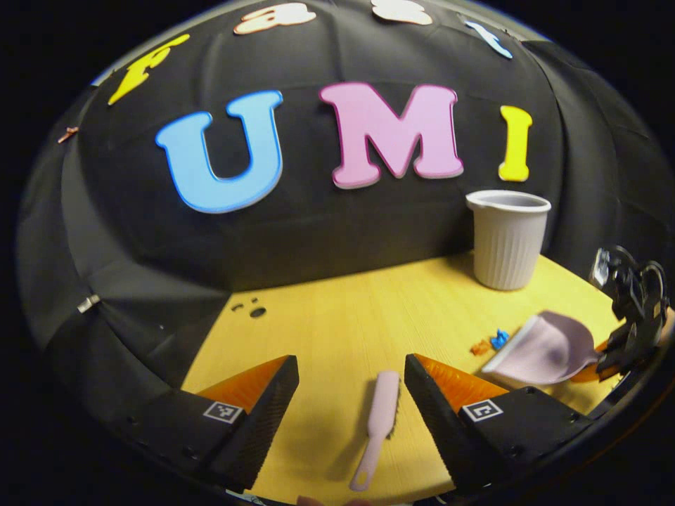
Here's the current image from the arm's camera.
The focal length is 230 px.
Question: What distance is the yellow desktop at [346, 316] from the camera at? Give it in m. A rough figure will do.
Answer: About 0.51 m

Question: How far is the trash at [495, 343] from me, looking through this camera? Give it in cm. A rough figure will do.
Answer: About 32 cm

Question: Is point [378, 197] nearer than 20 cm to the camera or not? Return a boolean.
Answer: False

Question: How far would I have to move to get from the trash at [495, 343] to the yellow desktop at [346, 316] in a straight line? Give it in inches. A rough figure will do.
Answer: About 13 in

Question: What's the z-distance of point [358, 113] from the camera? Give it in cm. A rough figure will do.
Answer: About 38 cm

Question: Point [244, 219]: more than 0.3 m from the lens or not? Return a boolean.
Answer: True

